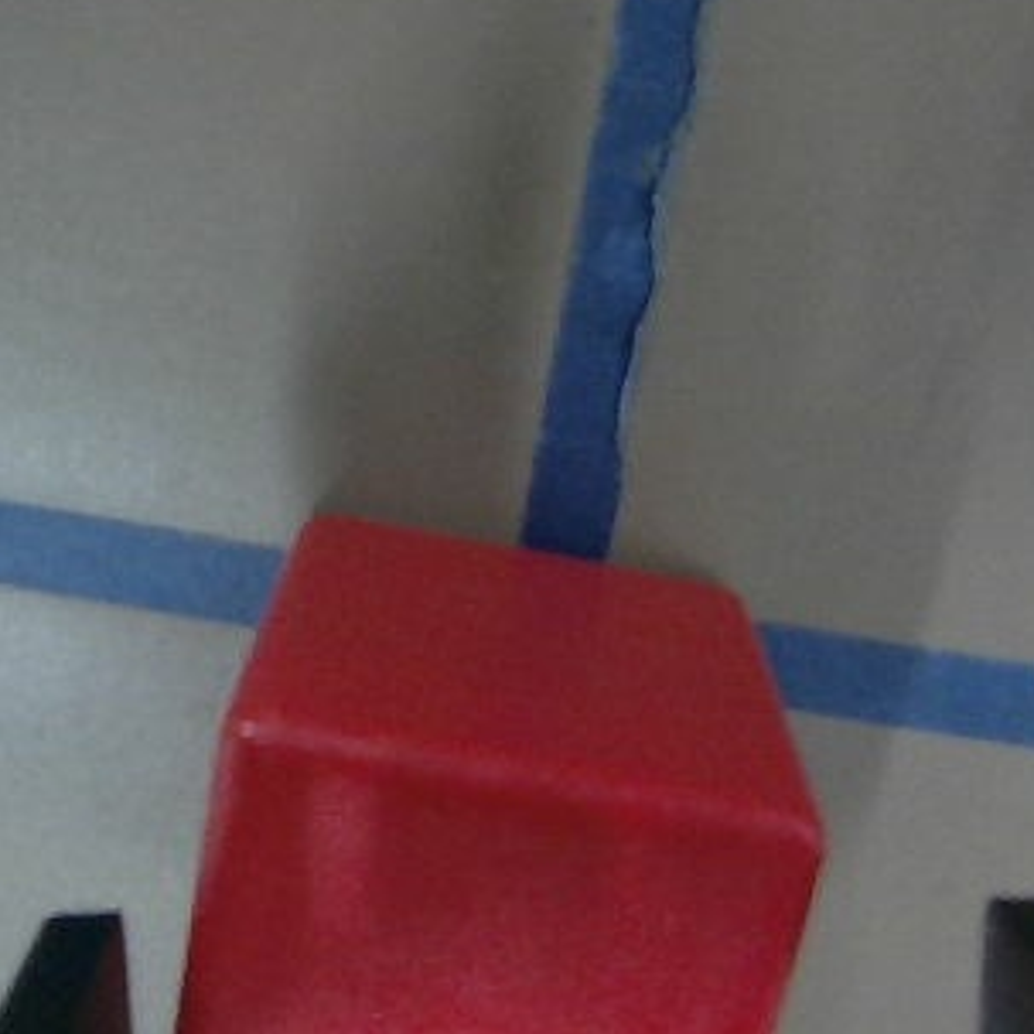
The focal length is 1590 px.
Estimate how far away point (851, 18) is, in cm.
15.5
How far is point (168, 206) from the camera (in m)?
0.164
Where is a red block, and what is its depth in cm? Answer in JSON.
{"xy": [510, 848], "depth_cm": 12.6}
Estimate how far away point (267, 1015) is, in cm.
13.1
